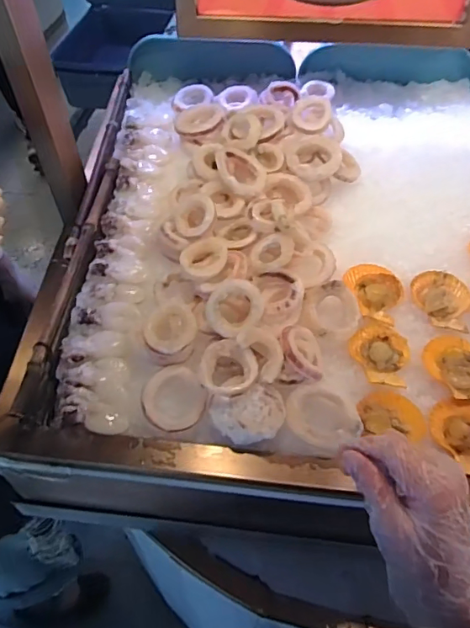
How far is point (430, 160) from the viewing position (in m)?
0.623

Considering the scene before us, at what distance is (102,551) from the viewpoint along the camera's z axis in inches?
48.77

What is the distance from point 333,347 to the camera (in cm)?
49.1

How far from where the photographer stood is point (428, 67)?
26.18 inches

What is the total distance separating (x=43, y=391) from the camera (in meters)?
0.466

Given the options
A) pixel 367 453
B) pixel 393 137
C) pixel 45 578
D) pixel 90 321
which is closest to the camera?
pixel 367 453

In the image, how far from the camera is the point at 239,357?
470mm

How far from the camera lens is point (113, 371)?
481mm

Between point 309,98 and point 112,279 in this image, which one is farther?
point 309,98

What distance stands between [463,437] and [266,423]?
183 millimetres

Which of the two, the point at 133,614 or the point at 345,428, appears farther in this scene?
the point at 133,614

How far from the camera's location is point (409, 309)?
51.5 centimetres

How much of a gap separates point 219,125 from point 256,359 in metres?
0.325

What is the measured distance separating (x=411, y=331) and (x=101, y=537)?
106.1 cm

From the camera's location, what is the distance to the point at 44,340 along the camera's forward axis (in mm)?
457

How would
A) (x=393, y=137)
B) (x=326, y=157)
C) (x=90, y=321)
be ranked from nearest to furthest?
(x=90, y=321) < (x=326, y=157) < (x=393, y=137)

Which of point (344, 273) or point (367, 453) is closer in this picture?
point (367, 453)

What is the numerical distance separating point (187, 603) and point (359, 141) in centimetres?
109.3

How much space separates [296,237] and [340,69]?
0.322 m

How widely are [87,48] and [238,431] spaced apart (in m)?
1.721

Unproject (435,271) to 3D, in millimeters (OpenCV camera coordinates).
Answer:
(221, -48, 536)

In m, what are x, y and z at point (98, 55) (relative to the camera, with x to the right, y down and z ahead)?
(-0.491, -0.931, 1.669)

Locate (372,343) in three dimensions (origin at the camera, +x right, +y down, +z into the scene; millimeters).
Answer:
(139, 29, 496)
